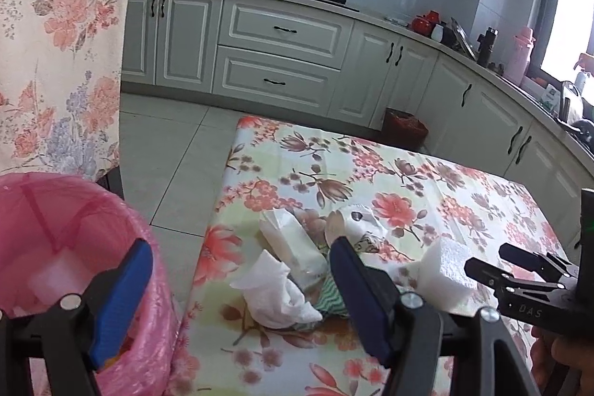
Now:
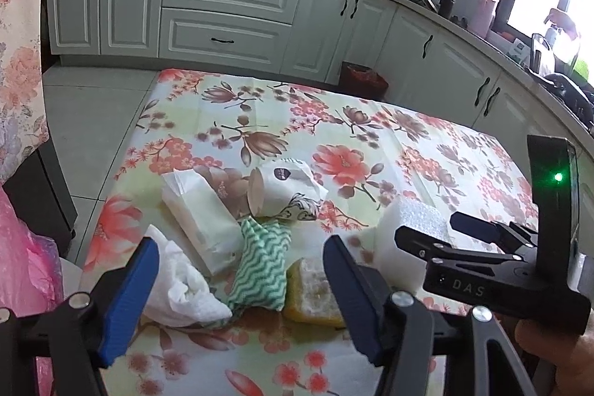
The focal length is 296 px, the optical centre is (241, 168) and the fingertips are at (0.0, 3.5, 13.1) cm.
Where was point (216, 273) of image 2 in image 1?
[305, 289]
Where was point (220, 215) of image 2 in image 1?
[309, 245]
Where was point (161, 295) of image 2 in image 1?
[271, 302]
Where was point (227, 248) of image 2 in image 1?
[316, 270]
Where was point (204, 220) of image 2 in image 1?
[298, 249]
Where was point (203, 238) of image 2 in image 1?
[297, 262]
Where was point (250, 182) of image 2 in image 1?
[327, 221]
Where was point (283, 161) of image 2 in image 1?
[355, 206]
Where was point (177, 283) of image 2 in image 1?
[286, 293]
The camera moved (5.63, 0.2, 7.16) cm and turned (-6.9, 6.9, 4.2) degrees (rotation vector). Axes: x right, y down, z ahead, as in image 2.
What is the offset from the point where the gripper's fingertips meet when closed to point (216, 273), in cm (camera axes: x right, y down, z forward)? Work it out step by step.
In image 1: (305, 289)
Lens distortion: too large to triangulate
Depth by eye ≈ 21.6 cm
Right of the camera ≈ -1.9 cm
Down from the camera ≈ 8.1 cm
From the fingertips = (right, down, depth) - fingertips = (-1.9, 8.1, 21.6) - (0.0, 3.5, 13.1) = (-1.9, 4.6, 8.5) cm
Between the fingers? no
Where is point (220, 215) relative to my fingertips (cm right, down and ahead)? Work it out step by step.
In image 1: (309, 245)
Lens distortion: too large to triangulate
Depth by eye ≈ 24.2 cm
Right of the camera = (x - centre x) × depth / focal length = (220 - 241) × 24.2 / 296 = -1.7 cm
Down from the camera = (y - centre y) × depth / focal length = (215 - 168) × 24.2 / 296 = 3.8 cm
From the fingertips = (right, down, depth) - fingertips = (-1.7, 3.8, 24.2) - (0.0, 3.5, 13.1) = (-1.7, 0.3, 11.1) cm
Between the fingers? no
